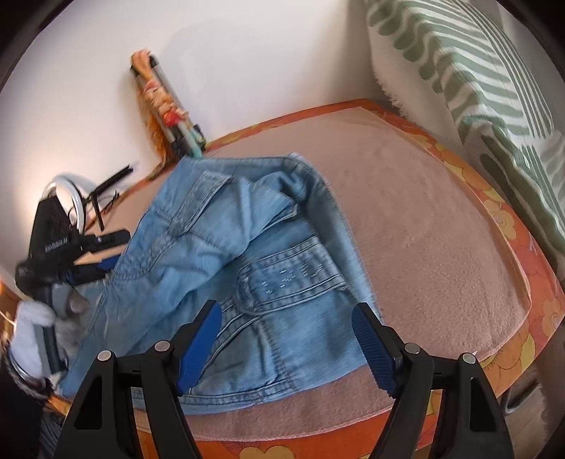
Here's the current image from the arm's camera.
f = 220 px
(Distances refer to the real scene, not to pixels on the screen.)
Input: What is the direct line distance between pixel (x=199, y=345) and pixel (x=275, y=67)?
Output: ~56.9 centimetres.
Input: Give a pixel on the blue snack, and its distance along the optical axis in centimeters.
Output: This photo doesn't show any blue snack.
